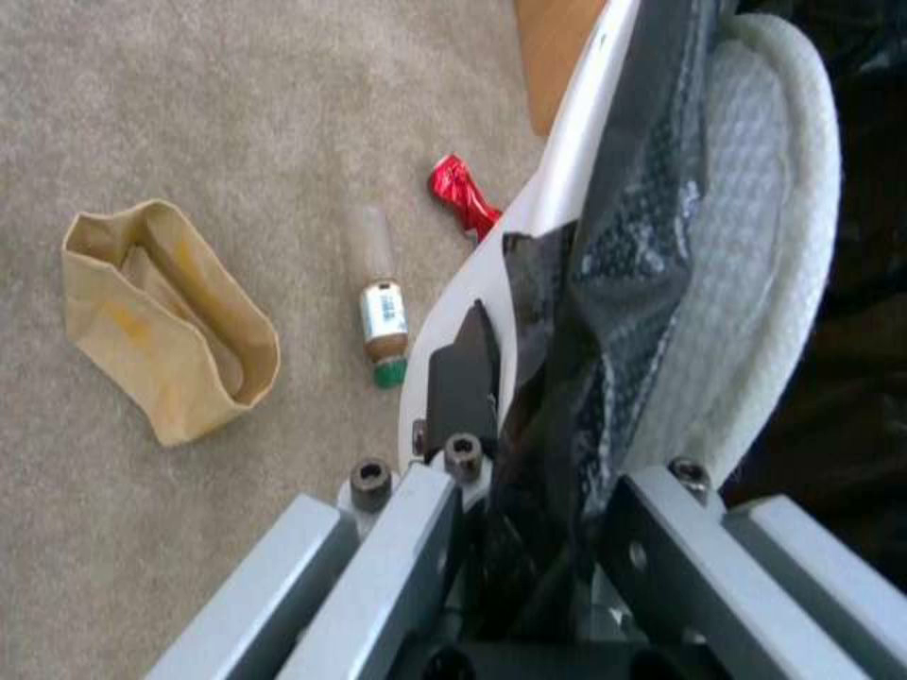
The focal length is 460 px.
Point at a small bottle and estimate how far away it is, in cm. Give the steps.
Position in the image: (376, 286)
Edges: (359, 300), (401, 291)
Apparent size = √((401 − 359)² + (300 − 291)²) = 43 px
True size ≈ 5.0 cm
Distance from the camera = focal length × true size ÷ apparent size = 460 × 5.0 ÷ 43 = 53.5 cm
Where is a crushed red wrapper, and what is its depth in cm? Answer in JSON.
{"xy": [452, 182], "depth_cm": 67.8}
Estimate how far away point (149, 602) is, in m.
0.390
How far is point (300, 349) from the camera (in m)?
0.523
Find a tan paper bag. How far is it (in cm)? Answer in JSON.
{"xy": [159, 314], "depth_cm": 39.7}
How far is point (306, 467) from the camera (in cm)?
49.7
